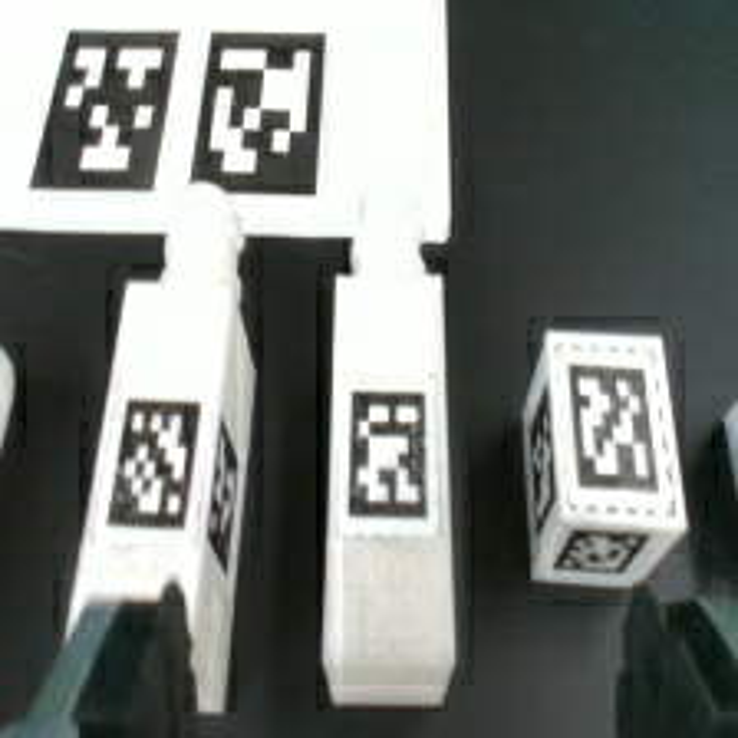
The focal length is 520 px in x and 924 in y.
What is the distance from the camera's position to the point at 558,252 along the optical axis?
0.620 ft

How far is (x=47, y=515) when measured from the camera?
16.3 cm

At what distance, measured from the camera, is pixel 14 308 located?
18.4cm

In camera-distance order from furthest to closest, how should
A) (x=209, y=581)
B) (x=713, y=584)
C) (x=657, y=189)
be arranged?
(x=657, y=189) > (x=713, y=584) > (x=209, y=581)

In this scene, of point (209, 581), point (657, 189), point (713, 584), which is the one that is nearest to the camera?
point (209, 581)

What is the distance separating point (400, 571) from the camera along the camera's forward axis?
0.416 feet

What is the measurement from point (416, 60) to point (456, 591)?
12.4cm

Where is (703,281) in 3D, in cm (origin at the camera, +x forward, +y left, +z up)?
(18.5, -11.7, 1.6)

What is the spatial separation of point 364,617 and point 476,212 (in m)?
0.104

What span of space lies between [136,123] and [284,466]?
4.08 inches

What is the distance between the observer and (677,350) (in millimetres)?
178

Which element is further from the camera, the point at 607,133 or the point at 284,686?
the point at 607,133

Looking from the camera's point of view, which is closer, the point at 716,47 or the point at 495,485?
the point at 495,485

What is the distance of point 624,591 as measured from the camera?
0.511ft

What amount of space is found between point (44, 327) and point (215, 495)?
0.089 m

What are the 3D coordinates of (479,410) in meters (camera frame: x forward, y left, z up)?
(0.172, -0.035, -0.009)

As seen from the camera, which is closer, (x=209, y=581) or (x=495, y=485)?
(x=209, y=581)

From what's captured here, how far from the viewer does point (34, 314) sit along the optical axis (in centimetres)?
18.3

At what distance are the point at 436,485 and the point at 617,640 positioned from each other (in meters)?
0.064

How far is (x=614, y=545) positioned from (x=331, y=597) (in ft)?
0.243

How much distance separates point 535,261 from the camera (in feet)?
0.616

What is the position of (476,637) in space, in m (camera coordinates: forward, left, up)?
(0.152, -0.030, -0.045)

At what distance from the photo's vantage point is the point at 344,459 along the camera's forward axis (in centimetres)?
13.5
